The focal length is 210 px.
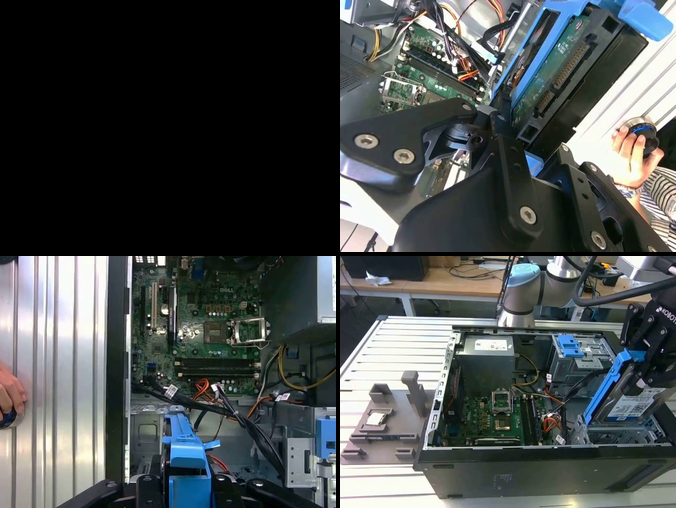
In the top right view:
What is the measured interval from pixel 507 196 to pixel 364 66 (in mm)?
386

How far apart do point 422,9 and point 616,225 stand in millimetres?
359

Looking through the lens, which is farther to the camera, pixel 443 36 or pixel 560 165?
pixel 443 36

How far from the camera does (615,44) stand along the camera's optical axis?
93 millimetres

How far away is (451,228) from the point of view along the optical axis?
0.056 meters

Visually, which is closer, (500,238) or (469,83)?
(500,238)

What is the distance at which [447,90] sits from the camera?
0.401 metres

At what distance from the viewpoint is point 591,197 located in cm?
8.5

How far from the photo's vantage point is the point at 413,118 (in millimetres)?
83

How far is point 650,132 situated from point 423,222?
47.4 centimetres

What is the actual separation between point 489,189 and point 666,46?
0.440 metres

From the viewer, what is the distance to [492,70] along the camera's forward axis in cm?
24.3

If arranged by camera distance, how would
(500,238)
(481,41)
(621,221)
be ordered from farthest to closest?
(481,41) → (621,221) → (500,238)

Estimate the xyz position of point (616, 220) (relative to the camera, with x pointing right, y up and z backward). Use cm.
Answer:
(4.9, -4.3, -9.2)

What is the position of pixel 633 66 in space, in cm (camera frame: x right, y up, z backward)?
(23.5, 10.8, -38.4)

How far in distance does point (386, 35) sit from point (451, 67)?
12.8cm

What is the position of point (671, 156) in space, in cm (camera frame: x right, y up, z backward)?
(53.3, -10.1, -66.7)

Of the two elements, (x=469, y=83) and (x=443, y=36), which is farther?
(x=469, y=83)

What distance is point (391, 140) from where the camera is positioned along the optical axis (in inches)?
2.69

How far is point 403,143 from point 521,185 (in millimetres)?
43

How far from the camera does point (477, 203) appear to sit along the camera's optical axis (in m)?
0.066

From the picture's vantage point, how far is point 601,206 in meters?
0.101

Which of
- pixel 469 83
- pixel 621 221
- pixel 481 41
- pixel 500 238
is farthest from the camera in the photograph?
pixel 469 83
